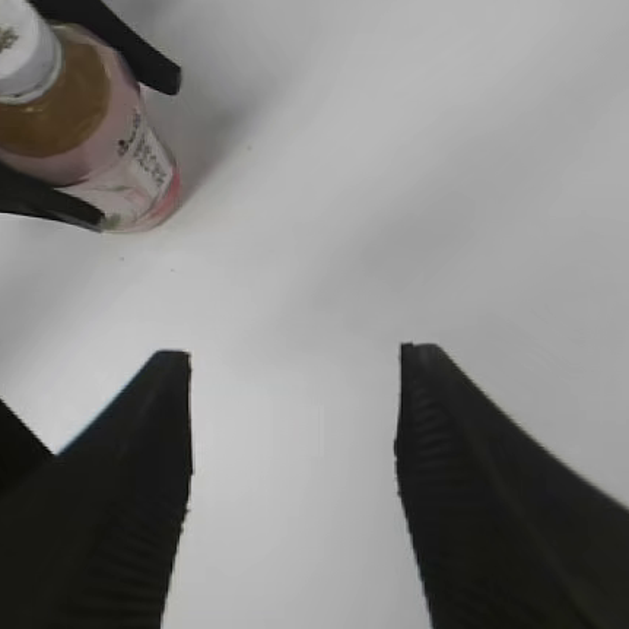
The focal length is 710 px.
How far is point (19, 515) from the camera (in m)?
0.073
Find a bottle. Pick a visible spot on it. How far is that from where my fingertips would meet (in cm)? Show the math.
Where the fingertips would meet: at (295, 402), depth ~ 12.1 cm
Bottle: at (54, 104), depth ~ 23.7 cm
Ahead = object depth - fingertip depth = 23.7 - 12.1 = 11.6 cm
Right of the fingertips ~ -8.1 cm
Down from the fingertips ~ -7.4 cm
Distance = sqrt(ahead**2 + right**2 + down**2) = sqrt(11.6**2 + (-8.1)**2 + (-7.4)**2) = 16.0 cm
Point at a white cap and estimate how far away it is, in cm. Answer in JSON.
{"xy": [2, 45], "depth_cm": 20.9}
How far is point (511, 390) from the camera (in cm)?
42.1
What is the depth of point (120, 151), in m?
0.276
